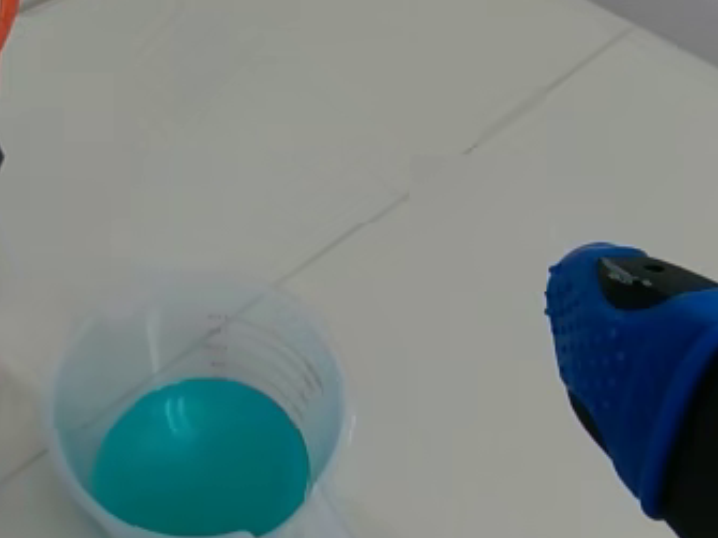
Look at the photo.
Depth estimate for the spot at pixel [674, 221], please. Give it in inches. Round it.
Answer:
Maybe 17 inches.
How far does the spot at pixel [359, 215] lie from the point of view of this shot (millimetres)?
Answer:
Its depth is about 424 millimetres.
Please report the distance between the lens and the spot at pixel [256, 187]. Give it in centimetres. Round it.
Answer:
The depth is 43 centimetres.
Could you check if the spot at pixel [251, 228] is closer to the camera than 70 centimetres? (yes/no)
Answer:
yes
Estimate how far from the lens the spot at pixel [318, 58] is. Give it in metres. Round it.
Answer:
It's 0.49 metres away.
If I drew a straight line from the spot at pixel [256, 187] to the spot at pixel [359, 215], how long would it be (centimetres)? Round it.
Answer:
6 centimetres or so.
